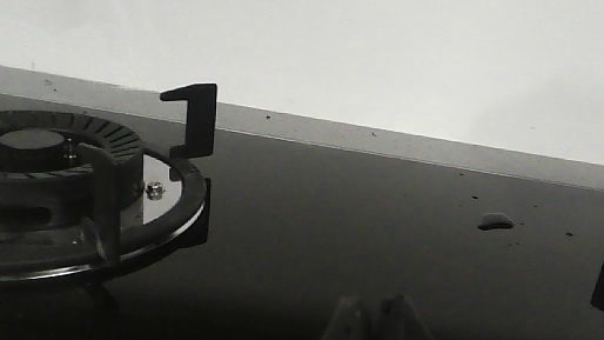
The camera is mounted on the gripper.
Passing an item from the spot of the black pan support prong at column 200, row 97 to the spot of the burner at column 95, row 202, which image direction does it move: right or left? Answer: left
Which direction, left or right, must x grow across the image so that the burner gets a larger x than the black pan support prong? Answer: left
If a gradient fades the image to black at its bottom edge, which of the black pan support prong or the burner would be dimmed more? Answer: the burner
